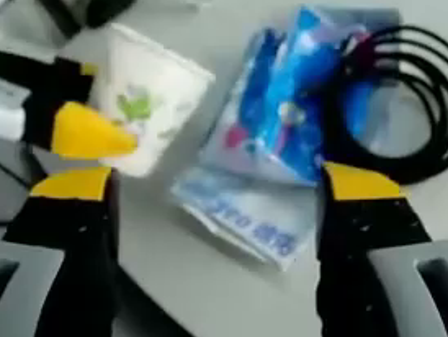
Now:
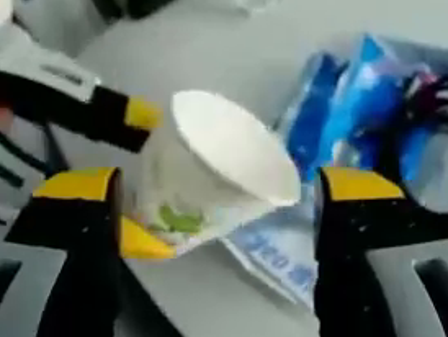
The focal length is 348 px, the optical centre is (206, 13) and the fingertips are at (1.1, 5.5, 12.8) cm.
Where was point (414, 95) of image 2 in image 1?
[351, 52]
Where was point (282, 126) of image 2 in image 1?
[232, 100]
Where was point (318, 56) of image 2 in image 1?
[260, 34]
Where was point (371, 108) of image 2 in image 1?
[312, 72]
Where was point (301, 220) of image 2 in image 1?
[262, 182]
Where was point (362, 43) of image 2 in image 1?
[298, 14]
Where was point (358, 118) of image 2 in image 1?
[300, 82]
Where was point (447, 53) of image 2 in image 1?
[382, 12]
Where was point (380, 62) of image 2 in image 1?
[317, 30]
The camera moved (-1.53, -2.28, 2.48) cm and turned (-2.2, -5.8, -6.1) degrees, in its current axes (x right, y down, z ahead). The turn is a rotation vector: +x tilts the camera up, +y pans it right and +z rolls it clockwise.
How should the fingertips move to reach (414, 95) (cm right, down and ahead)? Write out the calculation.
Same point in image 1: (351, 52)
Lens distortion: too large to triangulate
Estimated depth ≈ 19.7 cm
Right of the camera ≈ 13.8 cm
Down from the camera ≈ 5.5 cm
Offset = (right, down, depth) − fingertips = (13.8, 5.5, 19.7) − (1.1, 5.5, 12.8) = (12.7, 0.0, 6.9) cm
Between the fingers? no
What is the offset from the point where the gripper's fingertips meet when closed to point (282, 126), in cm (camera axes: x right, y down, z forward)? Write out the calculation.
Same point in image 1: (232, 100)
Lens distortion: too large to triangulate
Estimated depth ≈ 24.5 cm
Right of the camera ≈ 5.6 cm
Down from the camera ≈ 8.4 cm
Offset = (right, down, depth) − fingertips = (5.6, 8.4, 24.5) − (1.1, 5.5, 12.8) = (4.5, 2.9, 11.7) cm
Between the fingers? no
